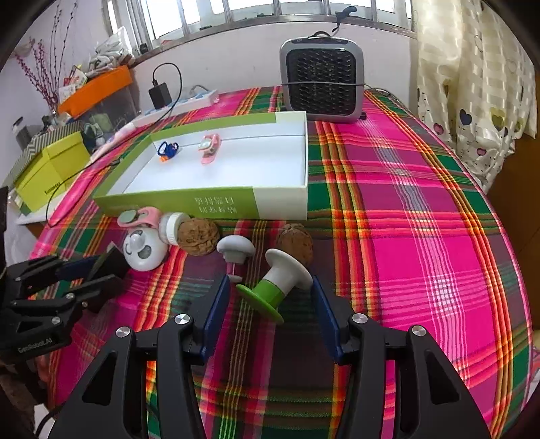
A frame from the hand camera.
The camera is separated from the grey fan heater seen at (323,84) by 22cm.
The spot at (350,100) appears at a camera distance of 23cm.
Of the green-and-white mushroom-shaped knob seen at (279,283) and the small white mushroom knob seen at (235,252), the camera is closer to the green-and-white mushroom-shaped knob.
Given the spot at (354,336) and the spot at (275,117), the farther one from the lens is the spot at (275,117).
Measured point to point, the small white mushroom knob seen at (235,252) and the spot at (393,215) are 13cm apart.
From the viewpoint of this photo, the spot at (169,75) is 48cm away.
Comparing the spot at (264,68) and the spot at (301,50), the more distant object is the spot at (264,68).
